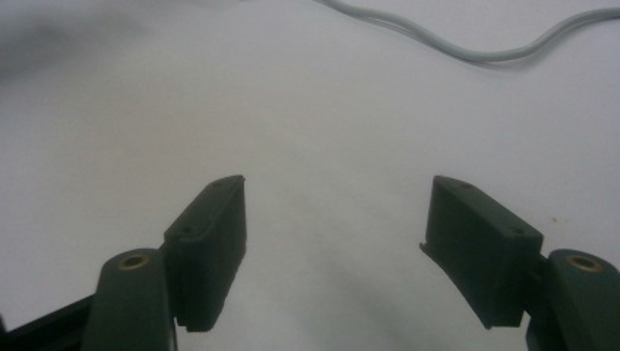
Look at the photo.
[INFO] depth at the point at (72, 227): 188 millimetres
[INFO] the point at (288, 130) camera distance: 220 millimetres
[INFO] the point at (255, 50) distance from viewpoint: 282 millimetres
